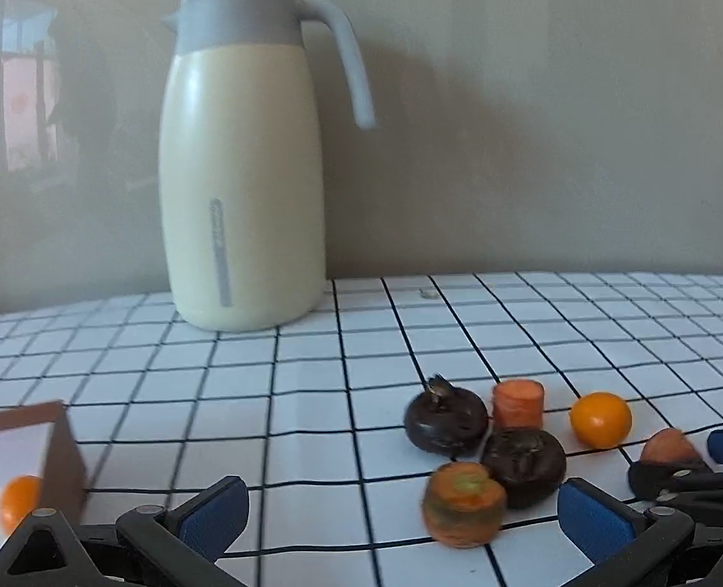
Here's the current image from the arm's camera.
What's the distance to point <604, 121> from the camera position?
46.3 cm.
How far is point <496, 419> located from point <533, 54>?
38.9 cm.
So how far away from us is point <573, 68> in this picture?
44.1 cm.
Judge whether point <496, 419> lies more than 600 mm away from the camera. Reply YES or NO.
NO.
